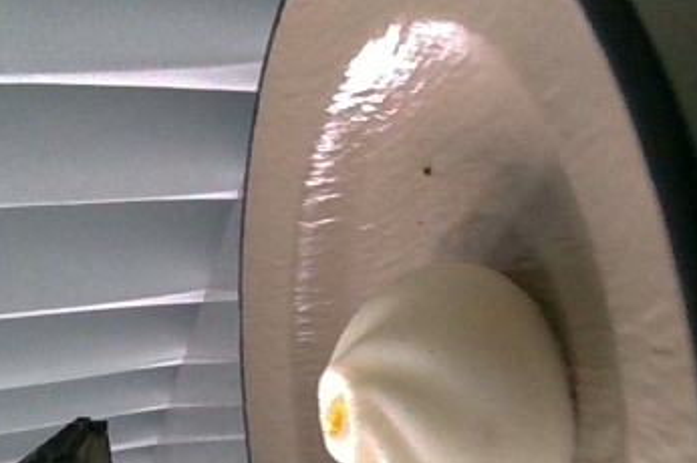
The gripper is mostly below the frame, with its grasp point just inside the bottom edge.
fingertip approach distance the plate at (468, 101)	0.077m.
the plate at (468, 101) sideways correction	0.015m right.
